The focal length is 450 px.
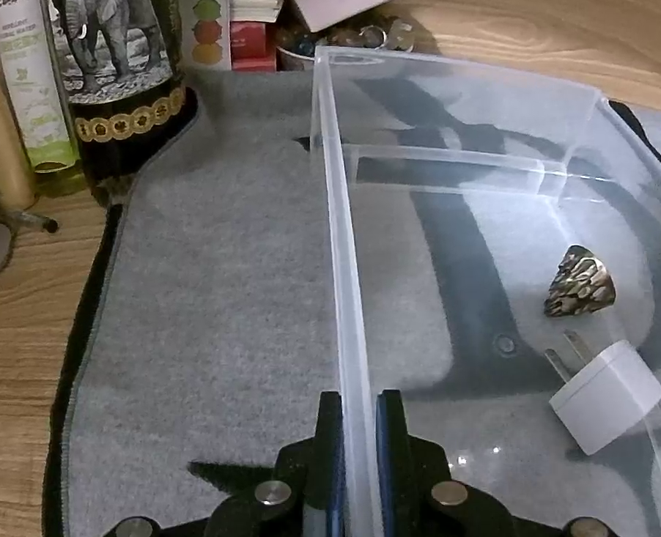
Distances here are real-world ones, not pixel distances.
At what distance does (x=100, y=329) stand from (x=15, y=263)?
9.4cm

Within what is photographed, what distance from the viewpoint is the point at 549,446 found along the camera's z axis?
0.151 metres

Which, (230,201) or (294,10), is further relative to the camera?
(294,10)

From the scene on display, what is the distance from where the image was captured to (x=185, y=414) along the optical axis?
0.155 m

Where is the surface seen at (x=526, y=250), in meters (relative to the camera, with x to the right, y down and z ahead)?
(0.103, -0.010, 0.222)

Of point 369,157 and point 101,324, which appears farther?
point 369,157

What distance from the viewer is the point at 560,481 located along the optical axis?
141 mm

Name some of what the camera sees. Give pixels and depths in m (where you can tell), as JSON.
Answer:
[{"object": "green spray bottle", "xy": [23, 31], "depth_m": 0.176}, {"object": "dark elephant-label wine bottle", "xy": [111, 2], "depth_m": 0.156}, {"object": "white charger plug", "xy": [609, 405], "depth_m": 0.141}, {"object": "grey mat", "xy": [217, 288], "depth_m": 0.196}, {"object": "patterned cone shell", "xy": [580, 282], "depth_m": 0.184}, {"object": "clear plastic bin", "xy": [554, 101]}]

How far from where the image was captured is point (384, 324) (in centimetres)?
18.8

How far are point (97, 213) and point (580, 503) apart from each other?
0.284 m

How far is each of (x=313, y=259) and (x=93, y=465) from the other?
131 mm

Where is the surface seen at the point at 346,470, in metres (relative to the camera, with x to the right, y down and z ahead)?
(0.003, 0.040, 0.083)

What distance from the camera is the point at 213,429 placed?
0.498ft

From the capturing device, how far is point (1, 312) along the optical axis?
0.631 ft

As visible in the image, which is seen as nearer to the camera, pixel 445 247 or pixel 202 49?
pixel 445 247

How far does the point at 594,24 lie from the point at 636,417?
1.360ft

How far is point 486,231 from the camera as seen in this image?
230 mm

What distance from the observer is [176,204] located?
223mm
